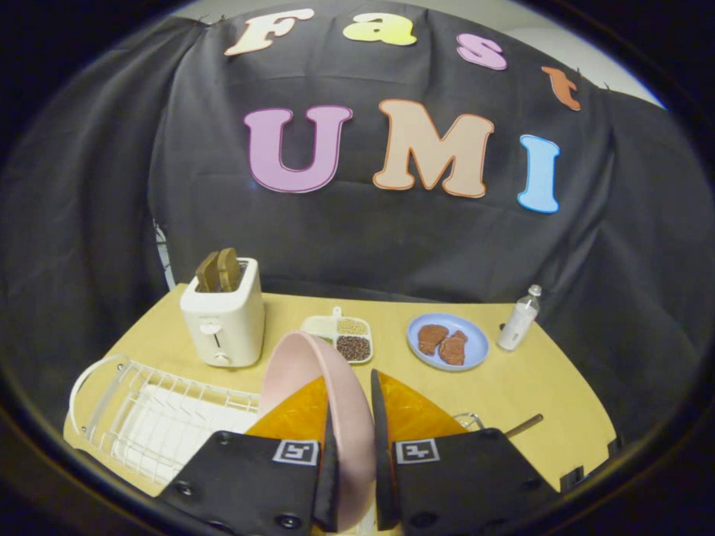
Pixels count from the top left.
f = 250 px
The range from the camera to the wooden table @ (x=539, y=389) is 39.4 cm.
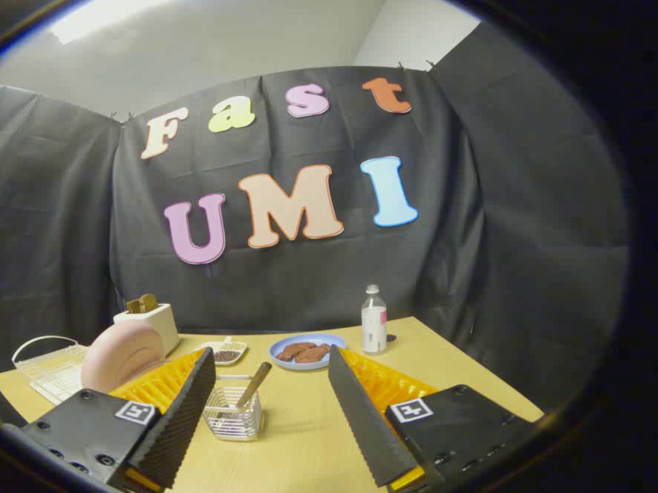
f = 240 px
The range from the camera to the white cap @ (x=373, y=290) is 56.9 cm.
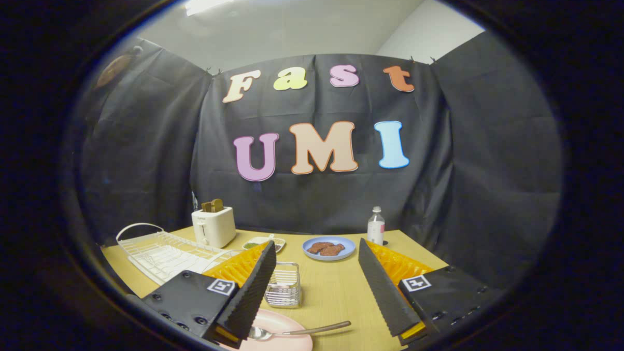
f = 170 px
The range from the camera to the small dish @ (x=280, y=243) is 64.0 cm.
